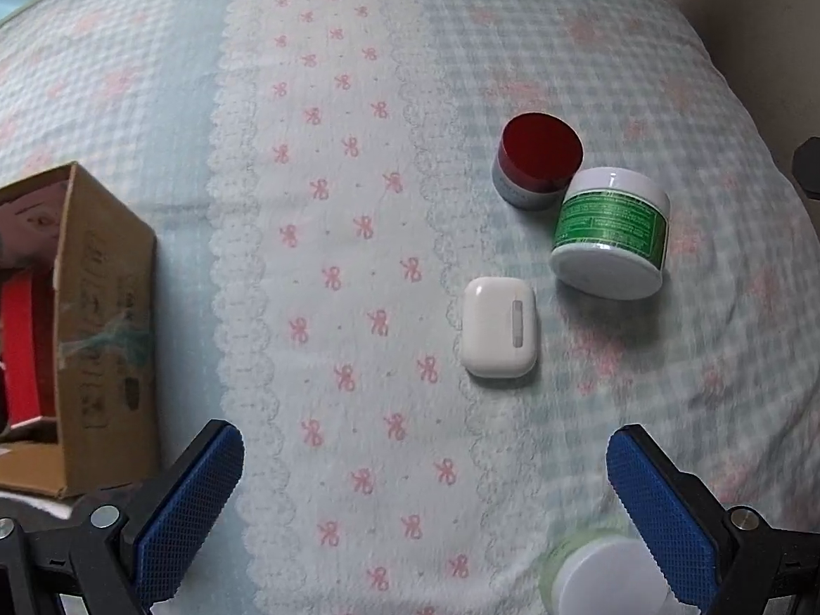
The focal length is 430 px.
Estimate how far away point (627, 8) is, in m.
0.350
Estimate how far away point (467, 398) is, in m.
0.247
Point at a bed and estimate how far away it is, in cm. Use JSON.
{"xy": [356, 83], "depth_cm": 29.3}
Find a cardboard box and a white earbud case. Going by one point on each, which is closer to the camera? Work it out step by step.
Cardboard box: at (106, 323), depth ≈ 18.6 cm
White earbud case: at (497, 329), depth ≈ 24.0 cm
Compare the depths: 18.6 < 24.0
Closer: cardboard box
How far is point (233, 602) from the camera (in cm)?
20.0
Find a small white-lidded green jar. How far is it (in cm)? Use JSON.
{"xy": [605, 590], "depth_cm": 18.1}
